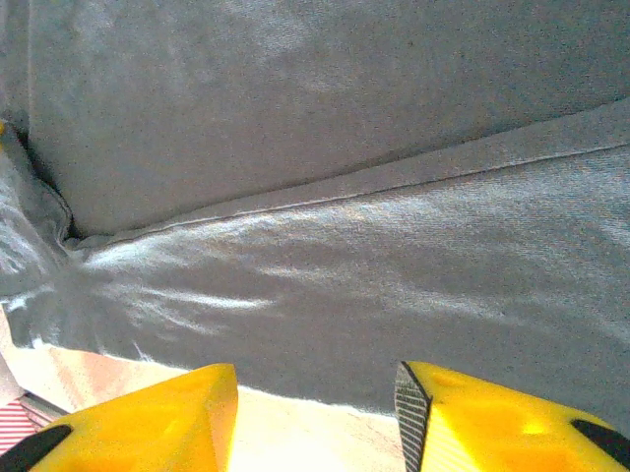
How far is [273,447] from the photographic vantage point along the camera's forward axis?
0.930 ft

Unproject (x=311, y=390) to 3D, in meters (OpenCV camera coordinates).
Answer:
(0.001, 0.093, 0.232)

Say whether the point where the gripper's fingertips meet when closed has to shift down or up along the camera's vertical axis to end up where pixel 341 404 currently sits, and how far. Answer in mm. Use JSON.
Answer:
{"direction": "down", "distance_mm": 62}

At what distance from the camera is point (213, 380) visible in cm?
7.9

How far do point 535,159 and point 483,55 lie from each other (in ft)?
0.123

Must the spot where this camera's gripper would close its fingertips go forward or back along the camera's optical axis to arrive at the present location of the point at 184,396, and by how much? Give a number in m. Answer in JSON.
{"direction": "back", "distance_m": 0.020}

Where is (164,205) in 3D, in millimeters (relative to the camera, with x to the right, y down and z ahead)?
(-89, -20, 236)

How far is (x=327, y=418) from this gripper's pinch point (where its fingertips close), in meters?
0.163

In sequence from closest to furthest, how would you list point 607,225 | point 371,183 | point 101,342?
point 607,225 → point 371,183 → point 101,342

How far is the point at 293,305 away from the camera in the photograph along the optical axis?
0.210 metres

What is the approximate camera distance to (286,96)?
16.4 cm

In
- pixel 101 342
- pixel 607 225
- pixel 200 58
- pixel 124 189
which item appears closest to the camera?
pixel 607 225

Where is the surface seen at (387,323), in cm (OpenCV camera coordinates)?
(3.6, 4.0, 18.2)

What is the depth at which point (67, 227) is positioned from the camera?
31.3 cm

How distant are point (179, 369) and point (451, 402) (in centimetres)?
28.3

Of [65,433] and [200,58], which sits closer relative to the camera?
[65,433]

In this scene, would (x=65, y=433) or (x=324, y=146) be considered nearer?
(x=65, y=433)

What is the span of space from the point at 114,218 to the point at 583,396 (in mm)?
284

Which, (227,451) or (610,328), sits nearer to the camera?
(227,451)

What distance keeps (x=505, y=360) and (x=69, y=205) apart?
0.313 m

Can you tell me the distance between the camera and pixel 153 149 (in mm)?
222

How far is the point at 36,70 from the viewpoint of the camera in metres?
0.252

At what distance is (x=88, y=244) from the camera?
30.5 cm

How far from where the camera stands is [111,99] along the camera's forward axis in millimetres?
225

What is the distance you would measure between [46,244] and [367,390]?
11.69 inches

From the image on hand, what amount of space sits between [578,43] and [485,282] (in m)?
0.084

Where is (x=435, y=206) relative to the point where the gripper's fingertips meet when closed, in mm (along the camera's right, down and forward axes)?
(46, -47, 55)
